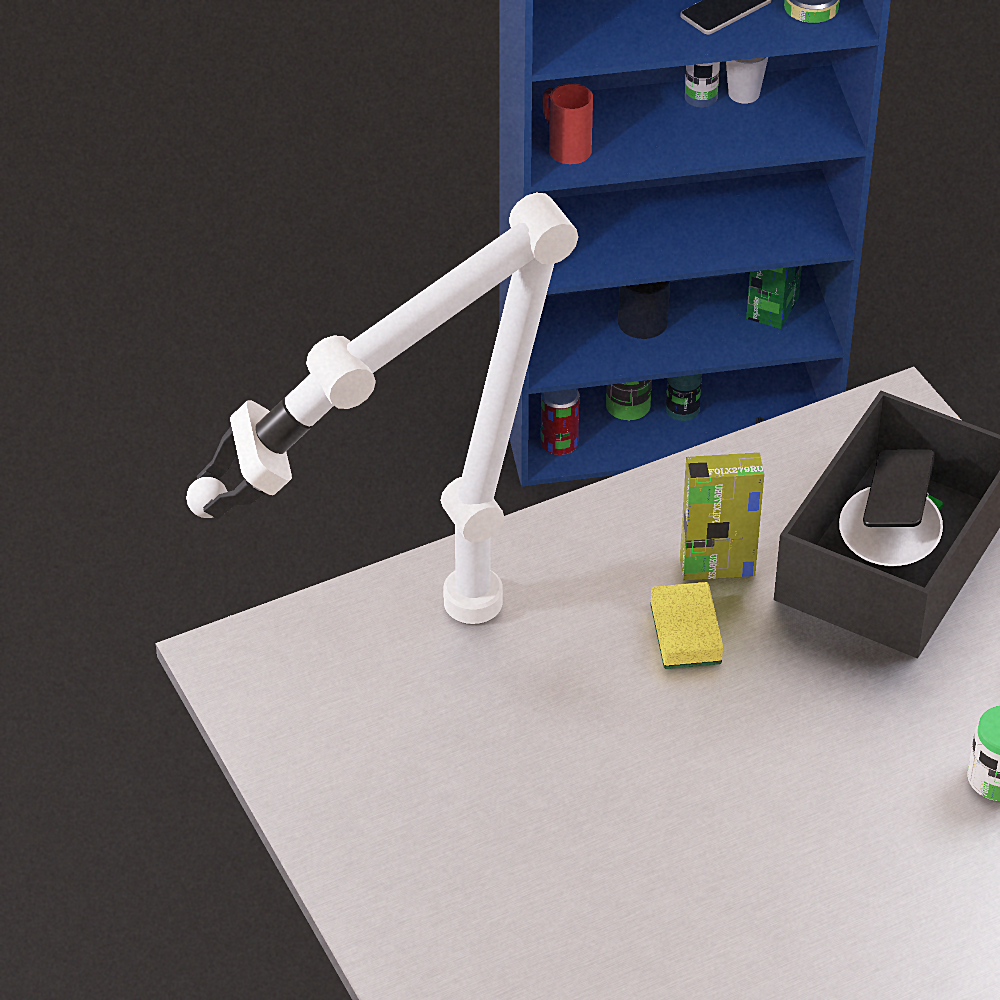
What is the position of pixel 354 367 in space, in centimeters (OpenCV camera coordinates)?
(-16.1, -14.7, 333.5)

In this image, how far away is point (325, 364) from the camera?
3348mm

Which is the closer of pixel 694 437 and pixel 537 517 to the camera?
pixel 537 517

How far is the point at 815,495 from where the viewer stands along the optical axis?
12.438 feet

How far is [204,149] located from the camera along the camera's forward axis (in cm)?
587.3

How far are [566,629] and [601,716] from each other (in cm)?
14.9

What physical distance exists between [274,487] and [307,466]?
1.878 m

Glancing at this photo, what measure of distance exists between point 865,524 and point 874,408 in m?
0.184

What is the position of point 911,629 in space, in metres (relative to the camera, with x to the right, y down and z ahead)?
(0.510, 0.160, 3.724)

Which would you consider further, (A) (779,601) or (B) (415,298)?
(A) (779,601)

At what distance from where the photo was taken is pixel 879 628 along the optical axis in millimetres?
3753

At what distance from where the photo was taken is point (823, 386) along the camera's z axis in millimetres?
5307

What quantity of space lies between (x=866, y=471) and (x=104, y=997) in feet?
4.655

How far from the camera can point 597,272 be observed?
4939 millimetres

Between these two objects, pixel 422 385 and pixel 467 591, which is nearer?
pixel 467 591

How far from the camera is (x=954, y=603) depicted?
150.30 inches

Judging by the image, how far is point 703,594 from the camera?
3784 millimetres
